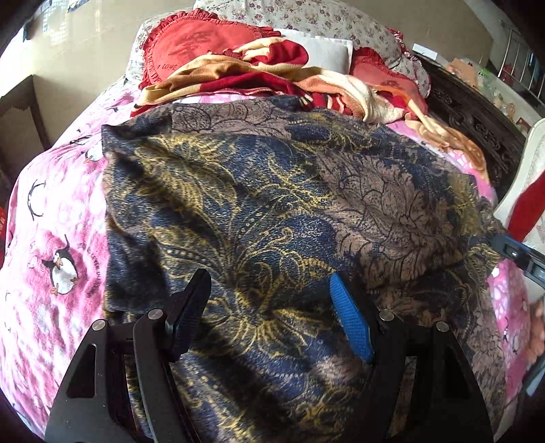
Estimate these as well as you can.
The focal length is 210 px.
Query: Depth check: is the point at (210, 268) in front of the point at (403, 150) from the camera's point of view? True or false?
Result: true
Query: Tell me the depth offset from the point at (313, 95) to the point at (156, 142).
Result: roughly -10.1 centimeters
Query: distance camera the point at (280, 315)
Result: roughly 12.8 centimeters
